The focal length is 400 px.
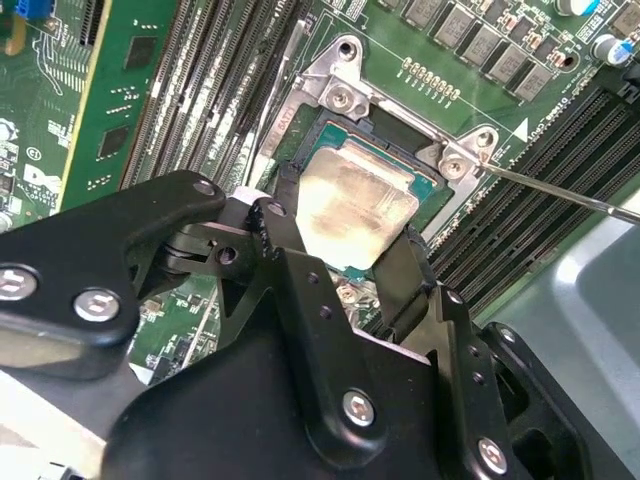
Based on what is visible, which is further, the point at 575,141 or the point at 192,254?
the point at 575,141

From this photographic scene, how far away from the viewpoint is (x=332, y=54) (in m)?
0.122

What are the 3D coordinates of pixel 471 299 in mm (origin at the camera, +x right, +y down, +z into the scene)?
(68, 27, 177)

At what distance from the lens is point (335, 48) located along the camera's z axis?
0.398ft

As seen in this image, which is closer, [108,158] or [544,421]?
[544,421]

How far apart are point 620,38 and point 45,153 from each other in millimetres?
196

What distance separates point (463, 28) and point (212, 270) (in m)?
0.099

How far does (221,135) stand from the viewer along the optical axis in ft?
0.452

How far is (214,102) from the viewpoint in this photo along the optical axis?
0.131 metres

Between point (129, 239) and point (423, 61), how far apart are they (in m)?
0.100

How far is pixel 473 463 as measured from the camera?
0.206ft

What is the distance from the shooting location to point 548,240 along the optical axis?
15.8 centimetres

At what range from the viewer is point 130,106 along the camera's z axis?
12.0cm

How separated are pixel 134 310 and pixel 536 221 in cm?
14.6

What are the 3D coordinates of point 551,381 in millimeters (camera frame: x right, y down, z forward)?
(60, 37, 101)

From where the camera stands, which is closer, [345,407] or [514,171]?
[345,407]

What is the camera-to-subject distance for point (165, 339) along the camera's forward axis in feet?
0.660

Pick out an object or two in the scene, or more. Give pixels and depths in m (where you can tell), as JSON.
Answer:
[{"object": "cpu", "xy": [356, 199], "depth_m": 0.142}, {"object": "thin wire locking lever", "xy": [560, 191]}]
